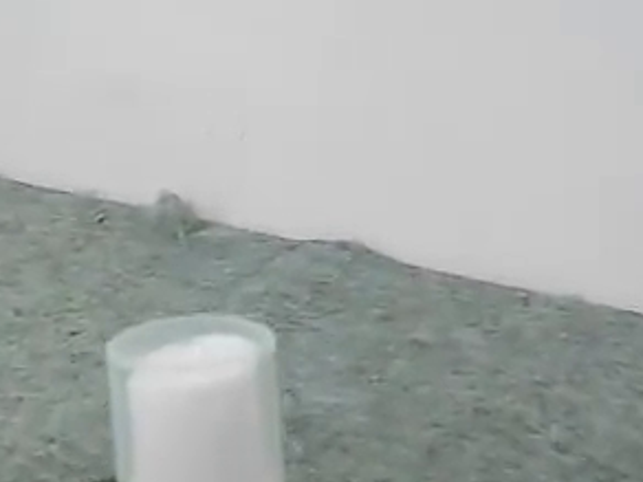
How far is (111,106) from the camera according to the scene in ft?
1.58

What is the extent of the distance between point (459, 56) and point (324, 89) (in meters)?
0.06

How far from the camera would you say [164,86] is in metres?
0.46

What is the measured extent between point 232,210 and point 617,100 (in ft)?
0.61

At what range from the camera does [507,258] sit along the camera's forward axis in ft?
1.36

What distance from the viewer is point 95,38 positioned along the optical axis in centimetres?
47.0

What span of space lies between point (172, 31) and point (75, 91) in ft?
0.24

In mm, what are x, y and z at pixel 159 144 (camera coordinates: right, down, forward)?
(-78, -47, 477)

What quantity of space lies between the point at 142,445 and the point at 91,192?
42.5cm

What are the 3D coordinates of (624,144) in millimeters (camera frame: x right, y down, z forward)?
(107, -34, 369)

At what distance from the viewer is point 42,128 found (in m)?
0.52

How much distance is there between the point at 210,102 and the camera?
1.476 feet

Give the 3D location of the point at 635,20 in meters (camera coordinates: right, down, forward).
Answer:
(0.104, -0.073, 0.349)

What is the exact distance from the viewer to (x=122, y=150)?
49.2 centimetres

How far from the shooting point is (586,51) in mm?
361

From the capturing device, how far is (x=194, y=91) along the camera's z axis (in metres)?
0.45
